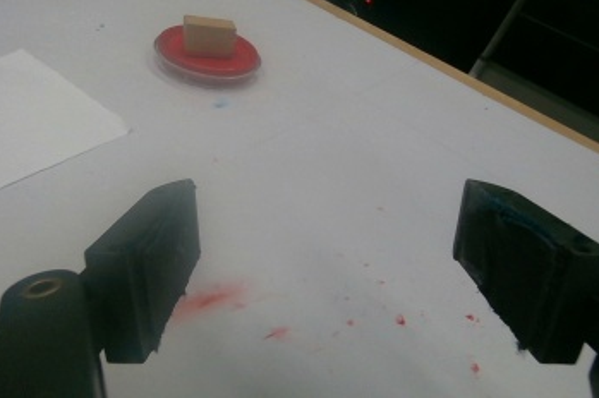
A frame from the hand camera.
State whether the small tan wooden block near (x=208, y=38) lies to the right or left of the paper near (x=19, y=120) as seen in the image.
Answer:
right
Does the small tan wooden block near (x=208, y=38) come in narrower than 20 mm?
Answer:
no
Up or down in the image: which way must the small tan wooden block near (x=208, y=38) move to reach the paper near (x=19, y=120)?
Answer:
down
